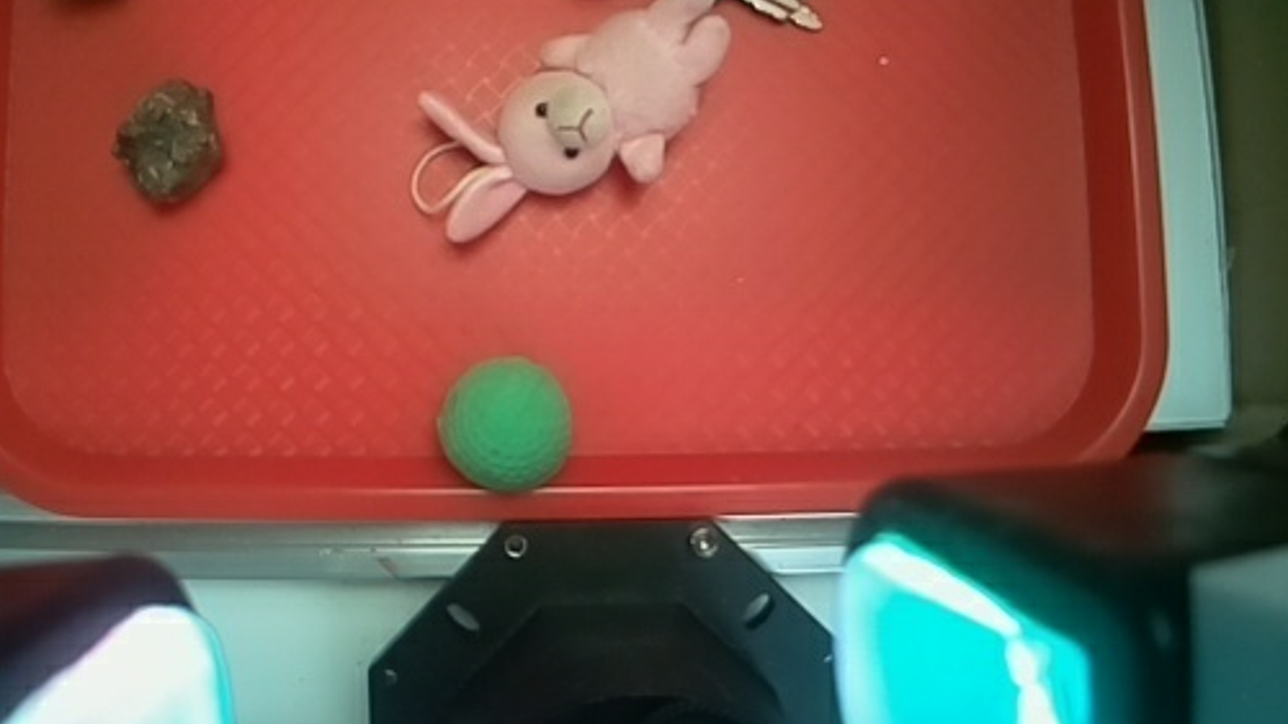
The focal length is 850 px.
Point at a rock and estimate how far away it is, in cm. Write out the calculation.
Position in the image: (171, 137)
Endpoints: (133, 183), (213, 103)
Size in the image = sqrt((213 - 133)^2 + (183 - 103)^2) = 113 px
True size: about 3.8 cm
Depth = focal length * true size / size in the image = 850 * 3.8 / 113 = 28.6 cm
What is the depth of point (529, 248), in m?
0.290
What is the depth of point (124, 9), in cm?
29.3
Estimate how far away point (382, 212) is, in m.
0.290
